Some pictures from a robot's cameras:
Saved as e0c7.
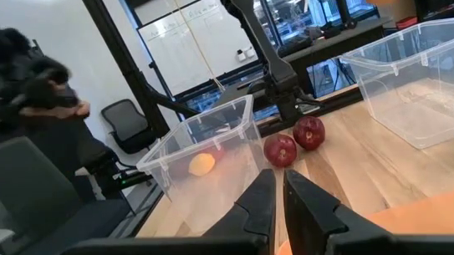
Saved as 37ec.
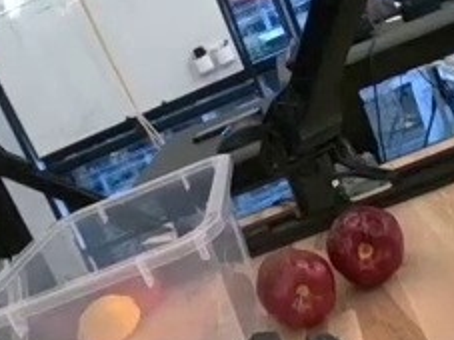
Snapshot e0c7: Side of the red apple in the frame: right.
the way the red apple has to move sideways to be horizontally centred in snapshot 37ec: left.
